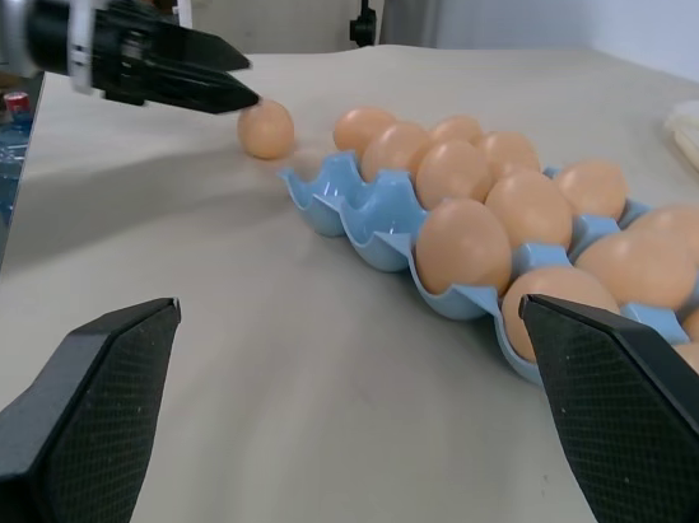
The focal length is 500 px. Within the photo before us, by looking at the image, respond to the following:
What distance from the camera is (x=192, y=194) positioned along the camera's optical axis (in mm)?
327

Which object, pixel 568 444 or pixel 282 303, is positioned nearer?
pixel 568 444

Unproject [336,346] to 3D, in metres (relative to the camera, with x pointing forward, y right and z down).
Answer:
(0.222, -0.006, 0.038)

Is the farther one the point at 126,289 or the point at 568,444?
the point at 126,289

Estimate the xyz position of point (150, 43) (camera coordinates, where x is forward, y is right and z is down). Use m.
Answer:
(0.300, -0.120, -0.132)

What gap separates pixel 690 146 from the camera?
458 millimetres

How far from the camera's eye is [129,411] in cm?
7.5

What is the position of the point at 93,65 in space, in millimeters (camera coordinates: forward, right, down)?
(293, -152, -117)

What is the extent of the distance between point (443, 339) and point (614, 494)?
0.525 ft

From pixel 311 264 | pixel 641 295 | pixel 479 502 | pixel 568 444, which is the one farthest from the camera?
pixel 311 264

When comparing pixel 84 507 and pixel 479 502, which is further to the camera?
pixel 479 502

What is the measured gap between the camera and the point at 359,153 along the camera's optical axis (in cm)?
37.4

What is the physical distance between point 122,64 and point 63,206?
0.306 ft

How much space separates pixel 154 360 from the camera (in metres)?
0.088

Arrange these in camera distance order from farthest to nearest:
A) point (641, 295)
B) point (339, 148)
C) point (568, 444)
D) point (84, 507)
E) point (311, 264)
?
point (339, 148) → point (311, 264) → point (641, 295) → point (568, 444) → point (84, 507)

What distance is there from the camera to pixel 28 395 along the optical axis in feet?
0.205

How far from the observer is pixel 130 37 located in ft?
0.961

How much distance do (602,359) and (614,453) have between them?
0.045 feet

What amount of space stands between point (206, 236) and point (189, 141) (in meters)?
0.143

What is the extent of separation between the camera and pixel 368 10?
1.102 m

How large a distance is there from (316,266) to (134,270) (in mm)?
95

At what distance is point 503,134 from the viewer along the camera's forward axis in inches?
12.54

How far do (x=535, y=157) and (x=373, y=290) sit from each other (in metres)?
0.140
